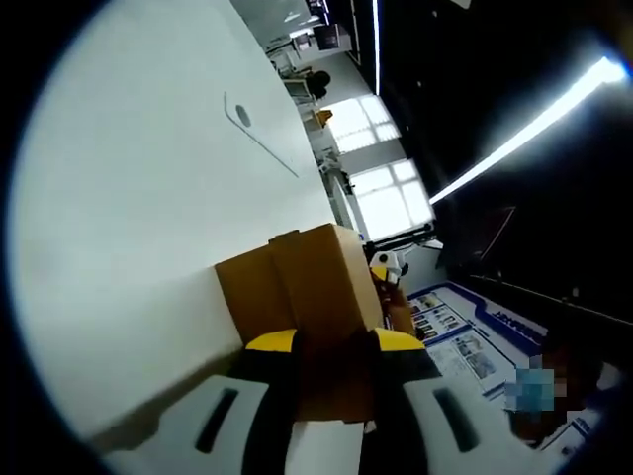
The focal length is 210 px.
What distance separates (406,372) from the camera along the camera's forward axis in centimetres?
6.8

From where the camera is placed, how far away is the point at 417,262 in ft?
16.20

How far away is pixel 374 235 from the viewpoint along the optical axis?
201.79 inches

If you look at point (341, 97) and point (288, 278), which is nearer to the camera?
point (288, 278)

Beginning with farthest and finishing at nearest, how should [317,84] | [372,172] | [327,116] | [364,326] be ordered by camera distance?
[372,172], [327,116], [317,84], [364,326]

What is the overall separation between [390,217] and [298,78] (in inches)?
152.41

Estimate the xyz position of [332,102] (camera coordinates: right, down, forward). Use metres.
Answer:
(0.075, -3.925, 4.930)

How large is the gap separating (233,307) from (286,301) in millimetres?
39

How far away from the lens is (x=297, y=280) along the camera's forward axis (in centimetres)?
10.9

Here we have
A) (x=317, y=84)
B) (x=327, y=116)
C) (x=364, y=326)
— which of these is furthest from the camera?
(x=327, y=116)

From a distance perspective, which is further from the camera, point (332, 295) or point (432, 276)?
point (432, 276)

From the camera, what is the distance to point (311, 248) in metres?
0.11

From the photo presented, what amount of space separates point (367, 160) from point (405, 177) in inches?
42.26

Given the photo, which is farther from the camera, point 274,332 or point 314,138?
point 314,138

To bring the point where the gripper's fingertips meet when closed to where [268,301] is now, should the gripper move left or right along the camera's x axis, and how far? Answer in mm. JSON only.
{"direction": "left", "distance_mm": 33}

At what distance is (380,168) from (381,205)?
3.186ft

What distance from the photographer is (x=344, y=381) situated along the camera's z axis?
100mm

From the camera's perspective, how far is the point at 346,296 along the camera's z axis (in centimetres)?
10.5

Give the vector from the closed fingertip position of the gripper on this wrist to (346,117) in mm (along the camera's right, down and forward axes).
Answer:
(462, -3495, 4903)

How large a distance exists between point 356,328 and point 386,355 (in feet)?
0.08

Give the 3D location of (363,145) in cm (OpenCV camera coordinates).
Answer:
(88.1, -251.6, 503.5)

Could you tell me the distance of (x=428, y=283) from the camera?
492.2 cm

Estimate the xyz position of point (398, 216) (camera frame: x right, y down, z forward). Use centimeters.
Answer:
(172.4, -63.3, 504.6)

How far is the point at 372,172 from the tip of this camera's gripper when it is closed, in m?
5.38

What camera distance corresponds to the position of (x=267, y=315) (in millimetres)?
111

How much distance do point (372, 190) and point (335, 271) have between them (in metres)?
5.26

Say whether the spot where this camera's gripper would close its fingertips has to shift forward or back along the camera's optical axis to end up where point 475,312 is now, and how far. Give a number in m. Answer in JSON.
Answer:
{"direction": "forward", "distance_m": 3.019}
